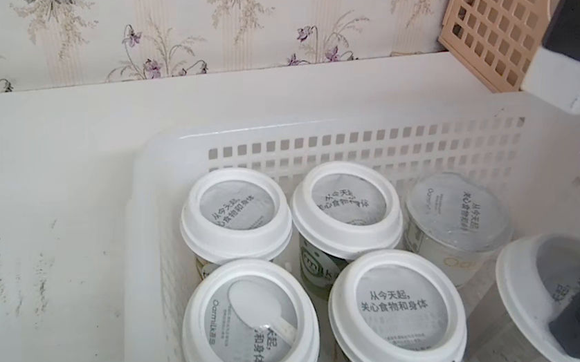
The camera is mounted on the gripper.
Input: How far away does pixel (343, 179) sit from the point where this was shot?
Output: 32.5 cm
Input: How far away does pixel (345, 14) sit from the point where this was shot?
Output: 59.8 cm
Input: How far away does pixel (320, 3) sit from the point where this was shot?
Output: 57.9 cm
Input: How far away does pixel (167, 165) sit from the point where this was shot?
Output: 29.9 cm
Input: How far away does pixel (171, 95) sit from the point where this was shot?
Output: 50.8 cm
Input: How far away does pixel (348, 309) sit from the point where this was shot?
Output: 25.2 cm
